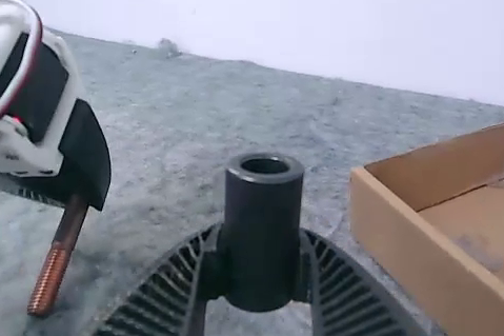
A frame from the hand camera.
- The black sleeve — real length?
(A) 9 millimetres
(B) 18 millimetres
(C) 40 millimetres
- (C) 40 millimetres
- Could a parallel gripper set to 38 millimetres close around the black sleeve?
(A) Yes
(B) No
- (A) Yes
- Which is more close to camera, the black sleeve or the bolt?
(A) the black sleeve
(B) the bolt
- (A) the black sleeve
